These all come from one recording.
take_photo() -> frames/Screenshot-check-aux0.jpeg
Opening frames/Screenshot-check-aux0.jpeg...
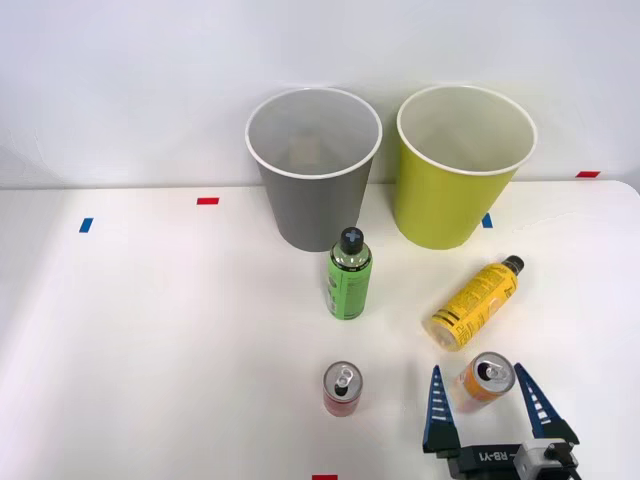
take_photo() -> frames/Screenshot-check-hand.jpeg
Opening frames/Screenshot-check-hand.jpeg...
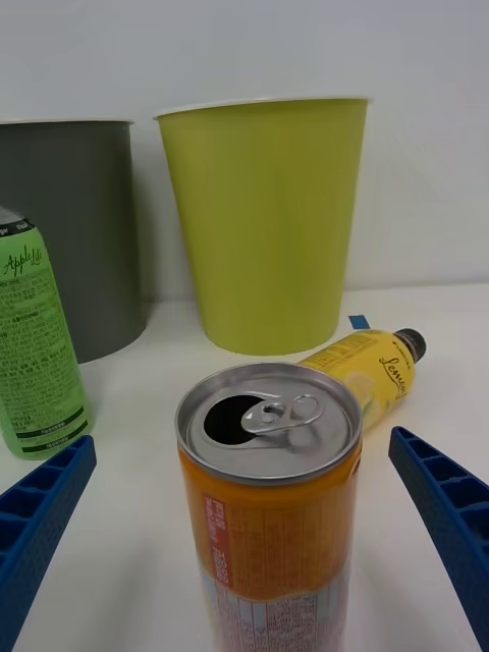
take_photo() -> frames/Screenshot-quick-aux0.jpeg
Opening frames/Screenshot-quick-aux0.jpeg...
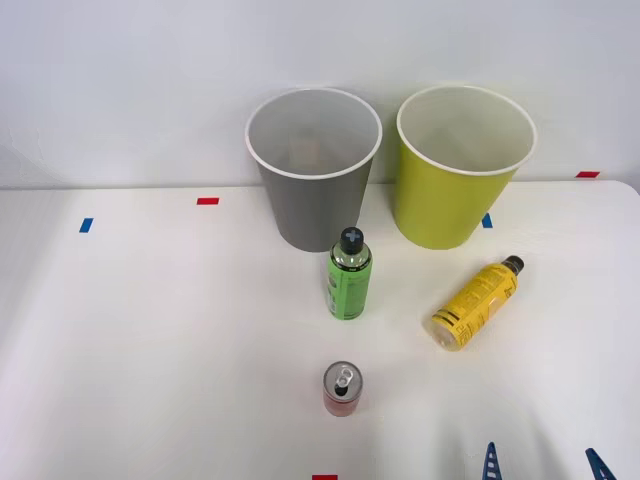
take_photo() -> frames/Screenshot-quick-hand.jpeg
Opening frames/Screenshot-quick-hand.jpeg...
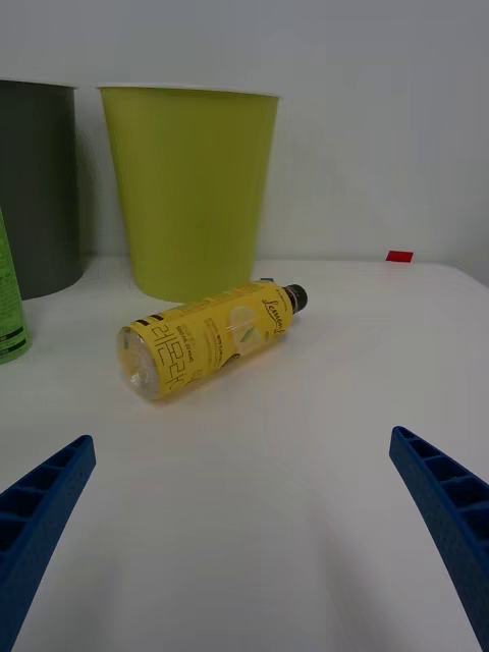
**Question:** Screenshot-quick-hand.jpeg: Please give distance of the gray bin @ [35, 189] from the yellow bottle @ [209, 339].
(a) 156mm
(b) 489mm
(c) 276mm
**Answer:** c

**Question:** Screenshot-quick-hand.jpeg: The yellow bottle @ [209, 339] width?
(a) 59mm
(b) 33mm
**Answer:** a

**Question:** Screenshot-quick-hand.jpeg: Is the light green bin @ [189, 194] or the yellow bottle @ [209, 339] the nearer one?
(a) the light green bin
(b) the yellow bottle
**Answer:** b

